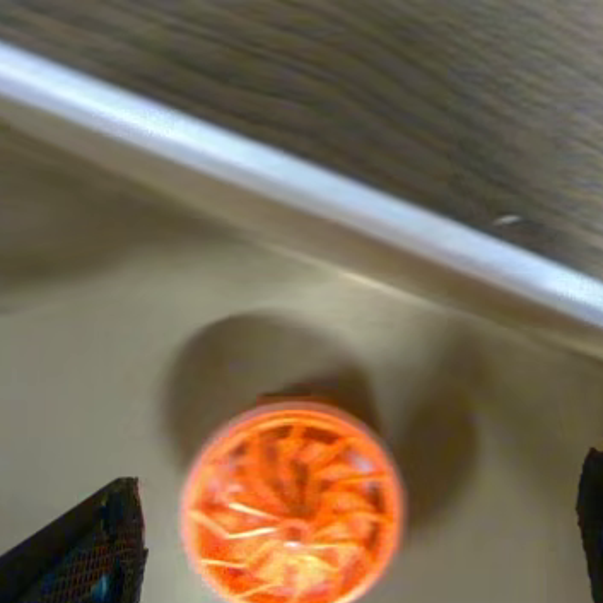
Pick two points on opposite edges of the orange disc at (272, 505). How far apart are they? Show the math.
True size ≈ 5.3 cm
Edge pixels: (181, 505), (402, 505)
Size in pixels = 402 - 181 = 221 px
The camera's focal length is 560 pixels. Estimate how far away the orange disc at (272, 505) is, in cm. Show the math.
Distance from the camera = focal length × true size / size in pixels = 560 × 5.3 / 221 = 13.4 cm
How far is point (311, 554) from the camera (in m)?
0.134
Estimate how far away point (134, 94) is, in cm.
14.9
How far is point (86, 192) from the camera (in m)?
0.149
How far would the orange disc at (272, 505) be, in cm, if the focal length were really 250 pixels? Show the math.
Distance from the camera = focal length × true size / size in pixels = 250 × 5.3 / 221 = 6.0 cm
